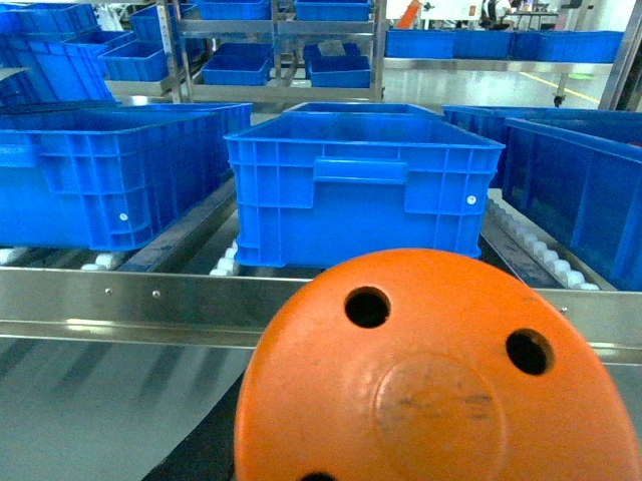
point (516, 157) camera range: 31 inches
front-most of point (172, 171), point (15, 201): point (15, 201)
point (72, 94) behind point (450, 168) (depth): 25 inches
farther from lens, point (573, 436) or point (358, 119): point (358, 119)
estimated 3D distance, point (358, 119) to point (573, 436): 32 inches
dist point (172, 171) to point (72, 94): 27 inches
